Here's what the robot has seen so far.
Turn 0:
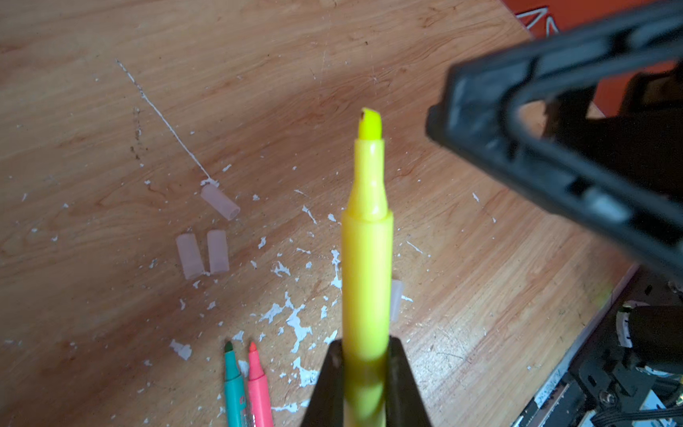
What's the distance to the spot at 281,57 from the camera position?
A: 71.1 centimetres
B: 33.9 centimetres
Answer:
B
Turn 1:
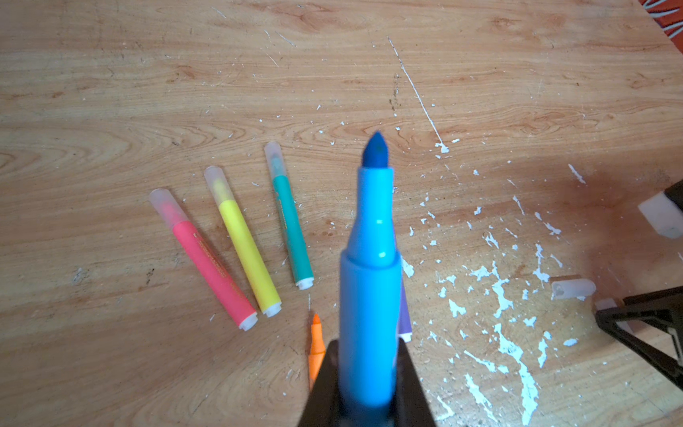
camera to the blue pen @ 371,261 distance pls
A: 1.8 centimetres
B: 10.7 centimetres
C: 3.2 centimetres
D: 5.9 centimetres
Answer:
D
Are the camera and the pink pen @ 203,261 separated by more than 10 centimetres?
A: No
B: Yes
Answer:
B
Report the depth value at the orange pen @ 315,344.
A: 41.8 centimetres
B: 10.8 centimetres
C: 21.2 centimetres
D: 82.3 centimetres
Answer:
C
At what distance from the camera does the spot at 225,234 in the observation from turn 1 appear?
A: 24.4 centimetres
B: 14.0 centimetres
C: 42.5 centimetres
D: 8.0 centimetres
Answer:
A
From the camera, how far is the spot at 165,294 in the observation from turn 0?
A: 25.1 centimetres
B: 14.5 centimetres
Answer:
A
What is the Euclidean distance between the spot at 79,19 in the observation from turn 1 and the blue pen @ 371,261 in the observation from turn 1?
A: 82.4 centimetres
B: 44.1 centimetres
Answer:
B
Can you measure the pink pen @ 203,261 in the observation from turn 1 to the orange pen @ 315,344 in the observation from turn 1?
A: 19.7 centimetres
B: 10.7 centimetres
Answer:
B
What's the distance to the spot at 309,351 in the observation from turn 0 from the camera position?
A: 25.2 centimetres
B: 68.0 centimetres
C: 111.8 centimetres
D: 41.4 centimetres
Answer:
A
